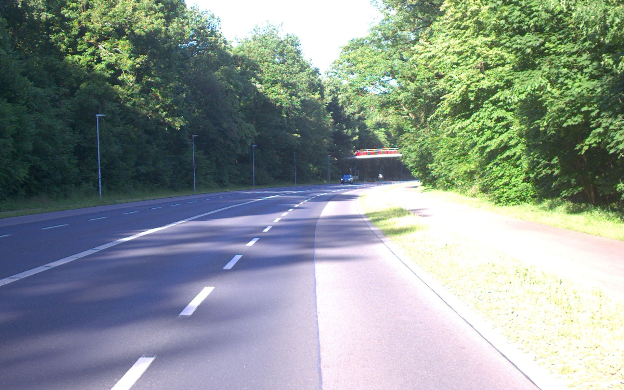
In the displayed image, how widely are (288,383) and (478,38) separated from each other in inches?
1523

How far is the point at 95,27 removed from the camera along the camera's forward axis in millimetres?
74329

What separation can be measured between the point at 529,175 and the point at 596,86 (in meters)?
17.3

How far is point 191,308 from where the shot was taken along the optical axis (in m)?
13.1

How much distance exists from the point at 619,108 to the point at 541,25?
4140mm

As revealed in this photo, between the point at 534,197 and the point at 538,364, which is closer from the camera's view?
the point at 538,364

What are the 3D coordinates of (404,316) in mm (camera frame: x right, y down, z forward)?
(1088, 1426, 12804)

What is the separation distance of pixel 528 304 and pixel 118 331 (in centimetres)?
508

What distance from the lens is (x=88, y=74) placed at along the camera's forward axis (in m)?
74.6

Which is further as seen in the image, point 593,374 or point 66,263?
point 66,263

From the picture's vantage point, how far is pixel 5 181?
53.7 metres

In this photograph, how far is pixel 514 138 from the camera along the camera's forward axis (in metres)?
43.9

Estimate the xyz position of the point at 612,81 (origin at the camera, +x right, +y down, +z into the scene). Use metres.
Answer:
(6.87, -2.47, 25.32)

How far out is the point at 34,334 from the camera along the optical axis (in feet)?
36.0

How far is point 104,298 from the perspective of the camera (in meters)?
14.2

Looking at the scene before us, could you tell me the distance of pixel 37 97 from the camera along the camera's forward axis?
61049mm

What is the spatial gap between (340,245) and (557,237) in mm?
5708

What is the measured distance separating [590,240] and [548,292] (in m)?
11.8

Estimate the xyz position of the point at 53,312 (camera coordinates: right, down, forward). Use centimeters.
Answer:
(-293, 138, 1273)

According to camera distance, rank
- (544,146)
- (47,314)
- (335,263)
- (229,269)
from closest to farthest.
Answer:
(47,314) < (229,269) < (335,263) < (544,146)

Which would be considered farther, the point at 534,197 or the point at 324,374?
the point at 534,197

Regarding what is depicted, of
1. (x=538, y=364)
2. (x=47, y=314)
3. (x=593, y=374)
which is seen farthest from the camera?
(x=47, y=314)

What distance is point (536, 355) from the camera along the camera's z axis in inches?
390
